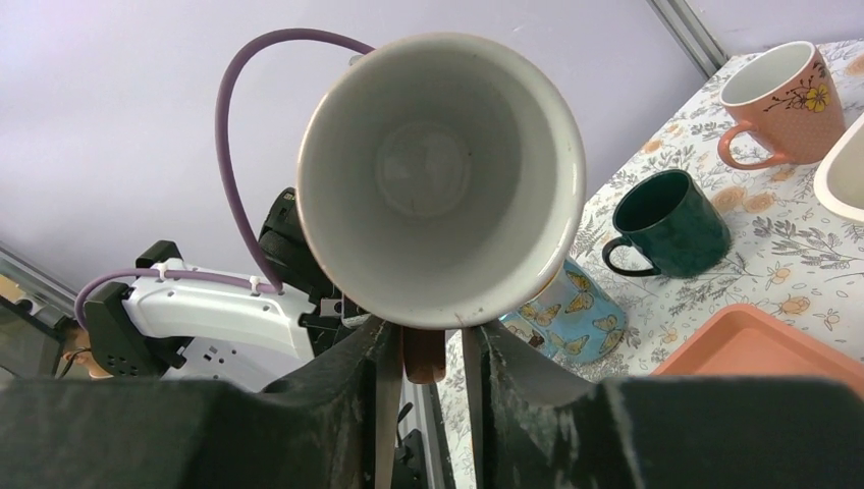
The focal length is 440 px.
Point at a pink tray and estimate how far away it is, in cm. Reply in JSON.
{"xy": [745, 343], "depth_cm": 35.5}
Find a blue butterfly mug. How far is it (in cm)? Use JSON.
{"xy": [574, 316], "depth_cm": 46.0}
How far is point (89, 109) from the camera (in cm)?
66.3
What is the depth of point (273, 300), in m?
0.37
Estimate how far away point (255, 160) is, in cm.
71.8
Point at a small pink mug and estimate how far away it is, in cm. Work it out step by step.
Location: (778, 96)
Edges: (772, 49), (784, 162)
Apparent size = √((784 − 772)² + (162 − 49)²) = 114 px
Actual size ≈ 11.3 cm
Depth = focal length × actual size / apparent size = 440 × 11.3 / 114 = 43.6 cm
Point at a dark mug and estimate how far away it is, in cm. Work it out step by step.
Location: (667, 221)
Edges: (627, 193), (691, 276)
Apparent size = √((691 − 627)² + (276 − 193)²) = 105 px
Actual size ≈ 11.1 cm
Depth = focal length × actual size / apparent size = 440 × 11.1 / 105 = 46.5 cm
